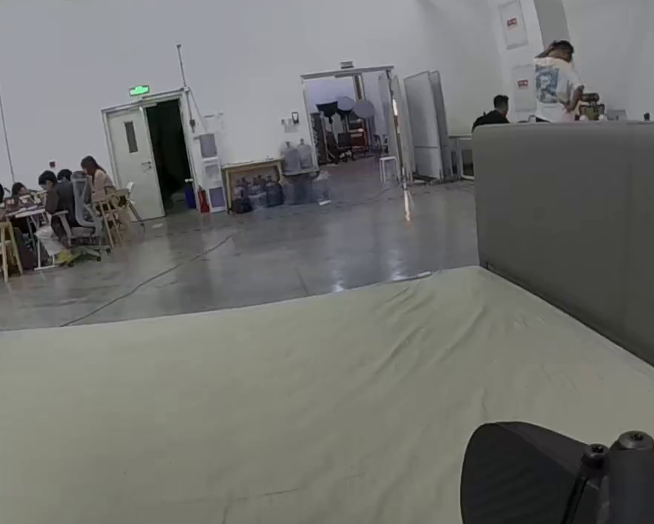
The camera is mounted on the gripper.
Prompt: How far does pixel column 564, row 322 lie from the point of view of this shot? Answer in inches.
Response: 41.2 in.

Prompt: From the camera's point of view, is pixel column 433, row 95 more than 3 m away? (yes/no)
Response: Yes.

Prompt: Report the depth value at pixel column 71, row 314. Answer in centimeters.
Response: 273.9 cm.

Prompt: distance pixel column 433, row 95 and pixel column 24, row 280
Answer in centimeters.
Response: 628.6 cm.

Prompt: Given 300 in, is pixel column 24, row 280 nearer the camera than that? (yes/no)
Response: Yes.

